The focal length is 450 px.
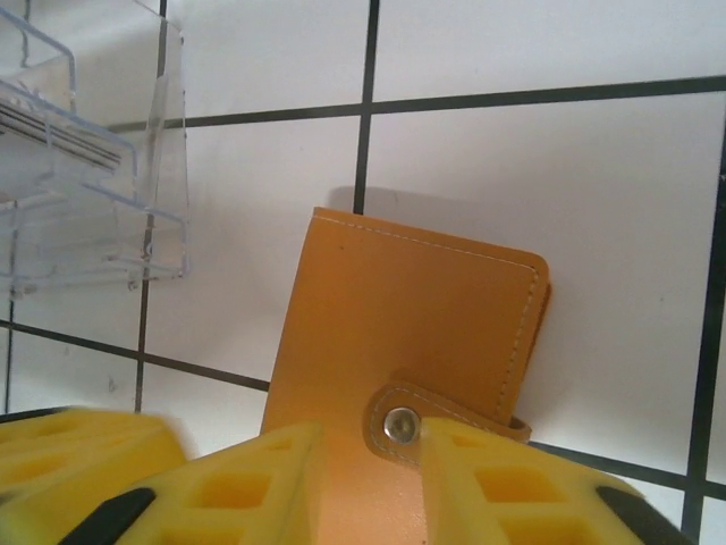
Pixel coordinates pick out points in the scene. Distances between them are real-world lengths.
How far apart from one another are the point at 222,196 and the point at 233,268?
28 mm

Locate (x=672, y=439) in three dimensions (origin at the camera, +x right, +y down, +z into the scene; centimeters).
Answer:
(7.9, 4.2, 11.3)

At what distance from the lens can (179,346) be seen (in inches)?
7.27

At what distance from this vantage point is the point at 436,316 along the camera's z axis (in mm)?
120

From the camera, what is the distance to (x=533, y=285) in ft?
0.361

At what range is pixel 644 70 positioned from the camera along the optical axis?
0.116m

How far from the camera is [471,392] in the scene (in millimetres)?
115

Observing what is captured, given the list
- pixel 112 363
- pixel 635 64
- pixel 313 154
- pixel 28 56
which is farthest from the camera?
pixel 28 56

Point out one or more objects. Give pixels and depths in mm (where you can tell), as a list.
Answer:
- card holder (408, 324): 123 mm
- tray (85, 169)

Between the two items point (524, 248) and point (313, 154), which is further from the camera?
point (313, 154)

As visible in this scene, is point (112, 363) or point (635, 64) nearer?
point (635, 64)

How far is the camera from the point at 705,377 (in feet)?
0.362

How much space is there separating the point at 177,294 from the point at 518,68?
0.150 metres

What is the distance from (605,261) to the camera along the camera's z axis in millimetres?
120

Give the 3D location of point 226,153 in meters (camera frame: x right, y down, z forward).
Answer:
(-0.053, -0.048, 0.174)

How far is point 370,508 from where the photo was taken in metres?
0.126

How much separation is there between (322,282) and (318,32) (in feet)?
0.296

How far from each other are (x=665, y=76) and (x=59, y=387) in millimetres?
271
